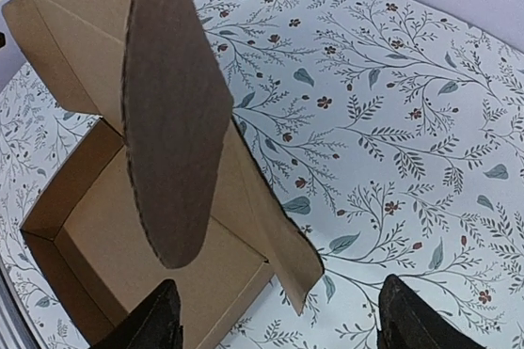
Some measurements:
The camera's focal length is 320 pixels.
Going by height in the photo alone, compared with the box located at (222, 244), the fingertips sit lower.
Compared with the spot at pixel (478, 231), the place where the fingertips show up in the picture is lower.
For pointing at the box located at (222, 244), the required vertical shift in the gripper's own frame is down.
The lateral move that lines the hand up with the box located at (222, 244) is 5 centimetres left.
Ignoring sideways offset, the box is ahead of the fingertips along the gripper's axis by 17 centimetres.
